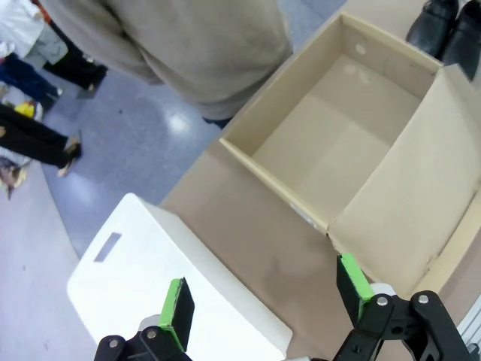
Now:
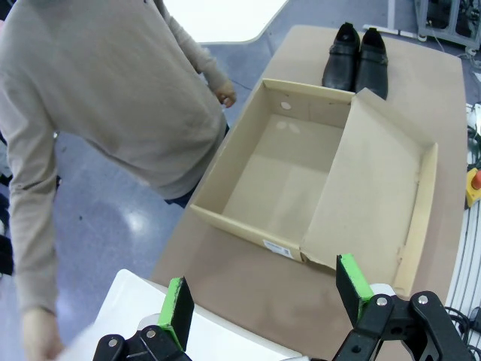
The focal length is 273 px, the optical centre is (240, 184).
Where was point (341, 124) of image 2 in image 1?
[419, 93]
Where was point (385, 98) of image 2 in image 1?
[471, 80]
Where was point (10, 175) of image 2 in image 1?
[56, 62]
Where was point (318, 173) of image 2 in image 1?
[377, 140]
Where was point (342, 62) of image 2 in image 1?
[434, 24]
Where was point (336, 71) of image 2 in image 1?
[425, 31]
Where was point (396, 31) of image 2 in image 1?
out of view
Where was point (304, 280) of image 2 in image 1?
[321, 254]
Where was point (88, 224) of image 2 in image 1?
[127, 119]
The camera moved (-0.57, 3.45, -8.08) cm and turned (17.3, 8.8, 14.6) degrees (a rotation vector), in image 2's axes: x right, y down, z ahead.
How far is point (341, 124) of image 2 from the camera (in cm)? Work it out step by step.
Match in image 1: (419, 93)
Lens distortion: too large to triangulate
Depth by eye ≈ 59.6 cm
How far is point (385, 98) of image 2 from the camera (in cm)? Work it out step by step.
Match in image 1: (471, 80)
Lens distortion: too large to triangulate
Depth by eye ≈ 59.8 cm
